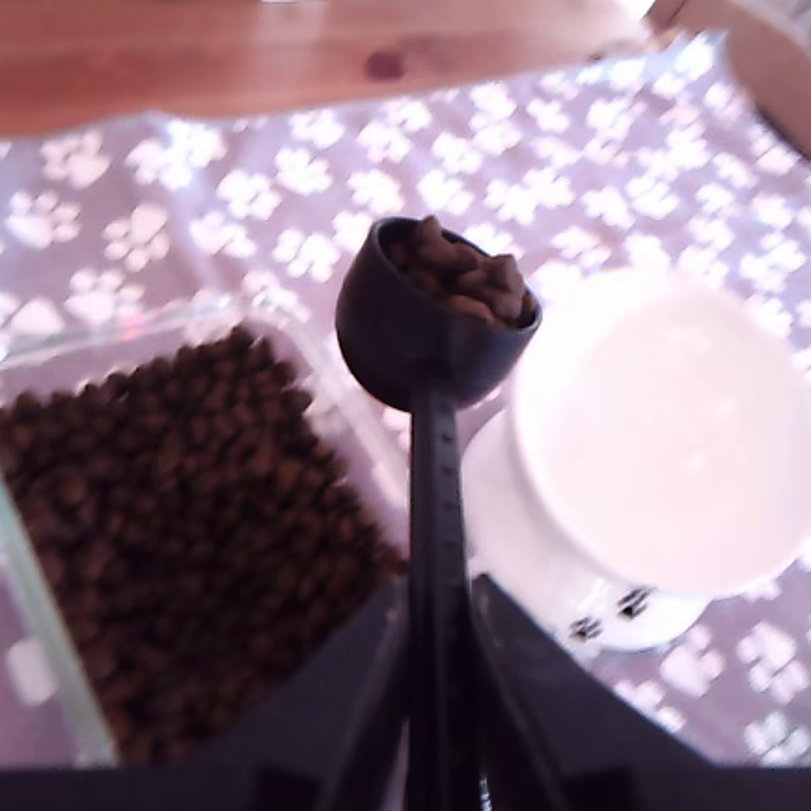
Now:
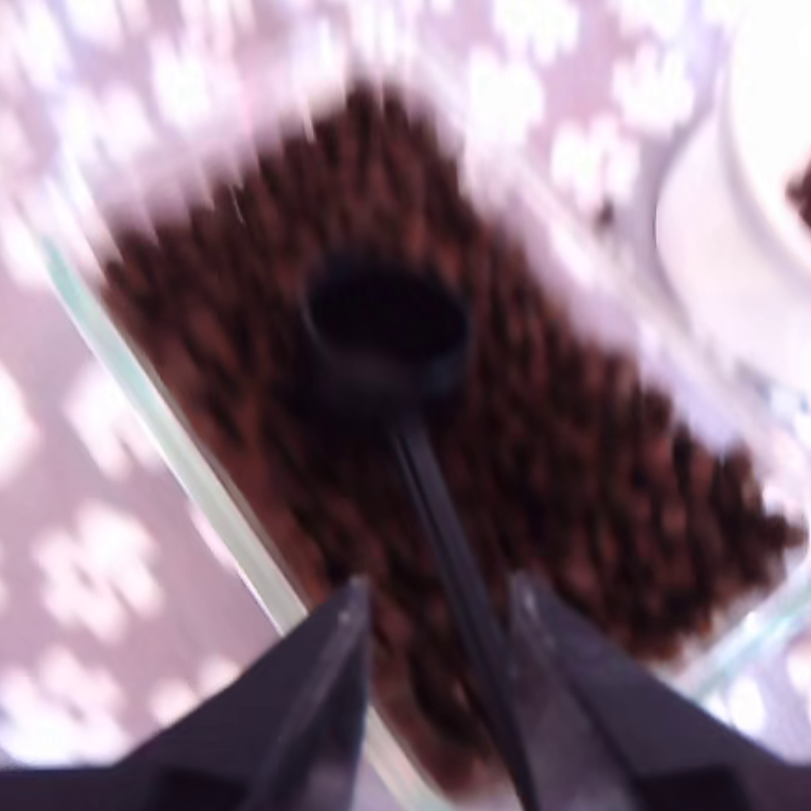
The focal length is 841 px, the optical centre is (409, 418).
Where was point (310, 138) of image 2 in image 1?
[194, 354]
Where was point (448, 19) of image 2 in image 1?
[321, 297]
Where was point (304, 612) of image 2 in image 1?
[108, 728]
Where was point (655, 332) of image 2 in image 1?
hidden
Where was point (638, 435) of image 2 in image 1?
hidden
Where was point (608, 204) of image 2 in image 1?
hidden
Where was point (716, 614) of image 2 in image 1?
hidden
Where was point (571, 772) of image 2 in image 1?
on the gripper
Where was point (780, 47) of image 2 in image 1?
[550, 364]
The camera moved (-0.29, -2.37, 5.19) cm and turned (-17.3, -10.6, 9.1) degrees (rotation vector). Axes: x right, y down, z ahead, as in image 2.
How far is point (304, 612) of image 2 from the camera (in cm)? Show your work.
In image 1: (108, 728)
Lens distortion: small
With the camera's turn undone = (108, 728) rotated by (17.3, 10.6, -9.1) degrees = (316, 481)
Disparity in y = 481 - 612 = -131 px
Pixels from centre = 481 - 418 = 63 px
Depth = (focal length · move down - pixels from centre · move ahead) / disparity = (841 · (-2.37) - 63 · 5.19) / (-131) = (-1993.17 - 326.97) / (-131) = -2320.14 / (-131) = 17.7 cm
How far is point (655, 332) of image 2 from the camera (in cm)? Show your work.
In image 1: hidden, so can't triangulate
Estimated depth ≈ 20.7 cm
